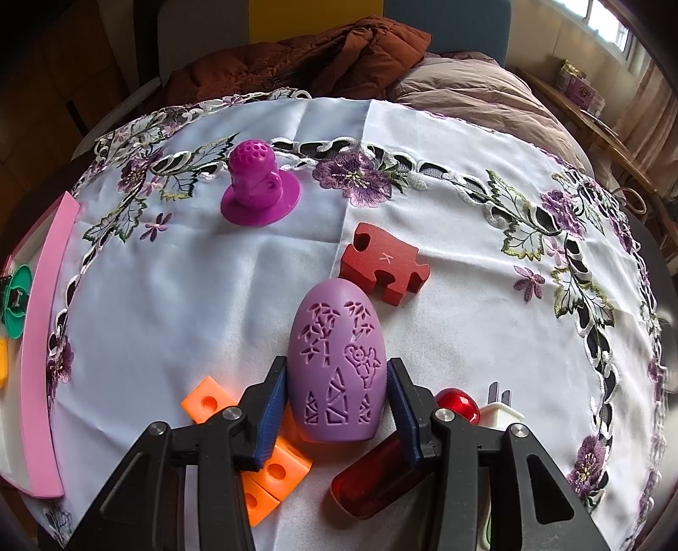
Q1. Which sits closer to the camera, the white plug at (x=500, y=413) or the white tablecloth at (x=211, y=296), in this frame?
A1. The white plug

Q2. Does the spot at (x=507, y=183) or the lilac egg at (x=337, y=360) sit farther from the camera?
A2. The spot at (x=507, y=183)

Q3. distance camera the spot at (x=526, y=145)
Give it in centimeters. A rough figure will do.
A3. 22 cm

